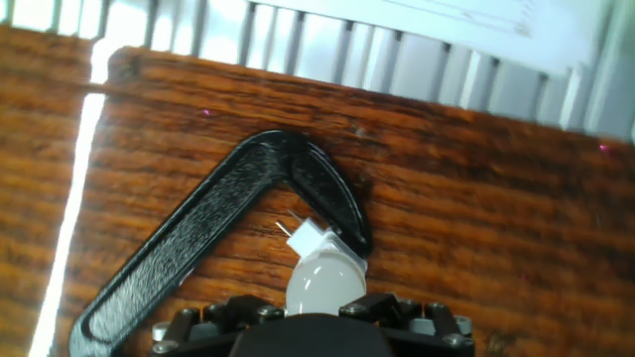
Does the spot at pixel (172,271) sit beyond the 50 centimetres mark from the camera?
No
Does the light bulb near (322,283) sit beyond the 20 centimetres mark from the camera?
Yes
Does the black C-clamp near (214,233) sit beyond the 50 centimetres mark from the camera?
No
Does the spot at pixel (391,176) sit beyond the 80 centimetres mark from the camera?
No
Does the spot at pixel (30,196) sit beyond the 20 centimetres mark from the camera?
Yes
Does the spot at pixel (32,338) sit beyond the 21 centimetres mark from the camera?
Yes
